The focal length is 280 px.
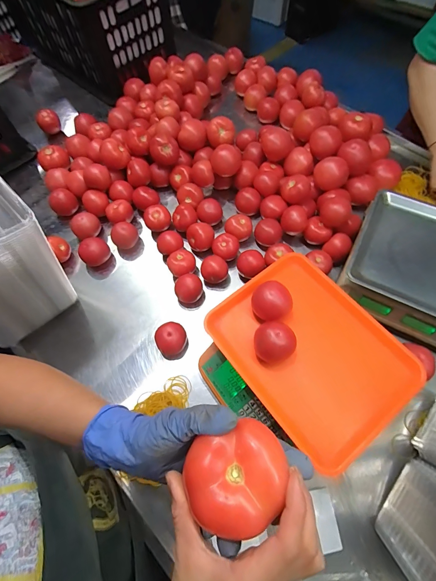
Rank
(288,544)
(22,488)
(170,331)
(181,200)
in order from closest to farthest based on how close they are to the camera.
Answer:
1. (288,544)
2. (22,488)
3. (170,331)
4. (181,200)

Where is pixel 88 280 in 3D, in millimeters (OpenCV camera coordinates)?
(-317, -24, 687)

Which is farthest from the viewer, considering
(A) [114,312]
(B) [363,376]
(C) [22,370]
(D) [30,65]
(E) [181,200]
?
(D) [30,65]

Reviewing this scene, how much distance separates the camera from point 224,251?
63.2 cm

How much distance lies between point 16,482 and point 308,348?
41.1 cm

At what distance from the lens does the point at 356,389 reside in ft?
1.449

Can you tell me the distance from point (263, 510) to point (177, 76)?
95.2 cm

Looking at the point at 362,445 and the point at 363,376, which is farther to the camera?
the point at 363,376

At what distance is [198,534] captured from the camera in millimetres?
204

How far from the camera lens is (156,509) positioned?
0.471m

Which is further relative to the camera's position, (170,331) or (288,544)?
(170,331)

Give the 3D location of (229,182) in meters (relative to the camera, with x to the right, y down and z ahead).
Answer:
(0.031, -0.281, 0.731)

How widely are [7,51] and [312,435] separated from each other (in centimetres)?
143.7

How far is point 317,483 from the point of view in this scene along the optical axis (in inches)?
18.51

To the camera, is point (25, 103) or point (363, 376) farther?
point (25, 103)

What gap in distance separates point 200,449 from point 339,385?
317 millimetres

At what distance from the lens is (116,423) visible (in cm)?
27.3

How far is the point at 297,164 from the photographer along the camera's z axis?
68.8cm

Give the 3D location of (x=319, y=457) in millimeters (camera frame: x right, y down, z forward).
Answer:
(144, 235, 395)

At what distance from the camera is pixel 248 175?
27.37 inches

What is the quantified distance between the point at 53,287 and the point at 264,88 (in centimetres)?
83.7

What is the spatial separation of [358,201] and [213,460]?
26.59 inches

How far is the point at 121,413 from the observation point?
280mm
